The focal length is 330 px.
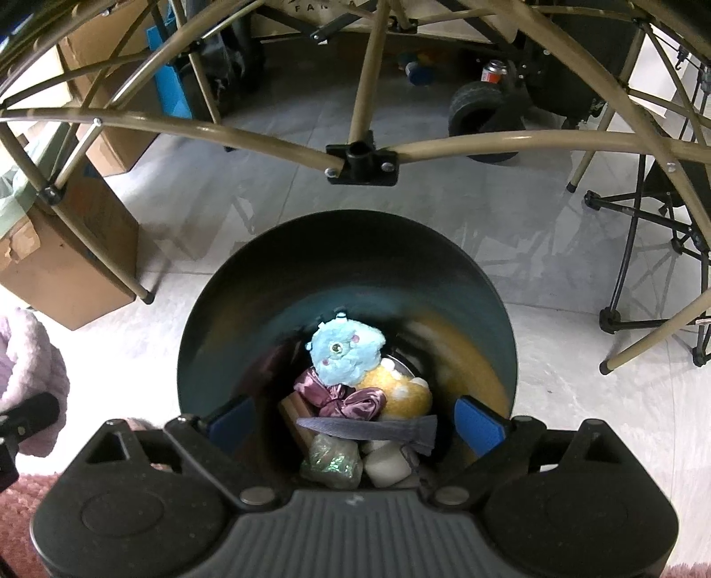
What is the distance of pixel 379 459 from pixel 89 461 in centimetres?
32.5

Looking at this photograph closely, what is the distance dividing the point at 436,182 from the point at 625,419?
58.1cm

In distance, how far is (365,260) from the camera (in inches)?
11.53

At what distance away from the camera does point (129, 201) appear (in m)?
0.666

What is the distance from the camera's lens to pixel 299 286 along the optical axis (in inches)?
12.22

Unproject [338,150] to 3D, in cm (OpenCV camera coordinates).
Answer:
(-1.3, -11.6, 20.4)

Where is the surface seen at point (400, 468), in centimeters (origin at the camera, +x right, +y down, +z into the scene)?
(4.6, 16.0, 33.0)

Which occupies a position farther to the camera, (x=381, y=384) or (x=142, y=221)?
(x=142, y=221)

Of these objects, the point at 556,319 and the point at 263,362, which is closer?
the point at 263,362

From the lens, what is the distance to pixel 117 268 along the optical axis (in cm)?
43.4

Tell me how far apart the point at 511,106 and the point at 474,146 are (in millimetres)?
482

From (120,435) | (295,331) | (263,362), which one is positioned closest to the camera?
(120,435)

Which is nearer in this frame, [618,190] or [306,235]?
[306,235]

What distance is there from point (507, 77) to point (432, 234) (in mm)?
577

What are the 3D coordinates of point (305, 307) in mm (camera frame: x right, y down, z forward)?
(-55, -14, 350)

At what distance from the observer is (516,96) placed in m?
0.473

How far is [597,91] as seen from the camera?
105mm

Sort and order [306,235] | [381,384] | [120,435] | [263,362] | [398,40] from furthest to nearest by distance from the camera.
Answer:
[398,40]
[381,384]
[263,362]
[306,235]
[120,435]

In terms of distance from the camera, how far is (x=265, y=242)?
0.779ft

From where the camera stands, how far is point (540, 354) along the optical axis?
0.468 m

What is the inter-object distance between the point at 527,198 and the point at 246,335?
619 mm

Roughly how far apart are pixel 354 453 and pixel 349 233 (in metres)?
0.214

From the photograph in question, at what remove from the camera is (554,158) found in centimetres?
65.7
